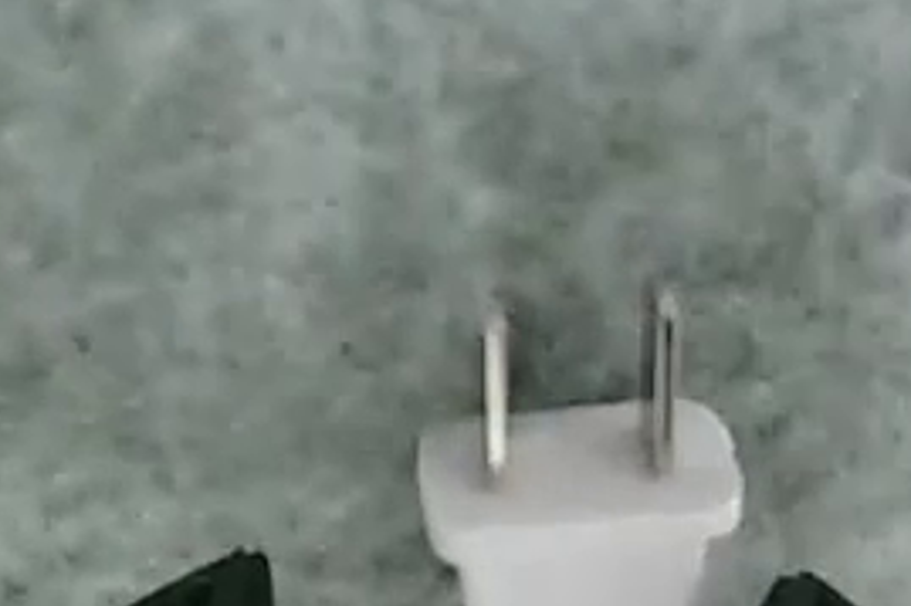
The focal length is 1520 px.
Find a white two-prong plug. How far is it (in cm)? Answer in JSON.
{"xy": [577, 516], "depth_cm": 12.5}
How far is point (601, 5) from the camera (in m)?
0.111
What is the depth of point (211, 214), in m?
0.117
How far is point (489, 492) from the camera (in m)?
0.126
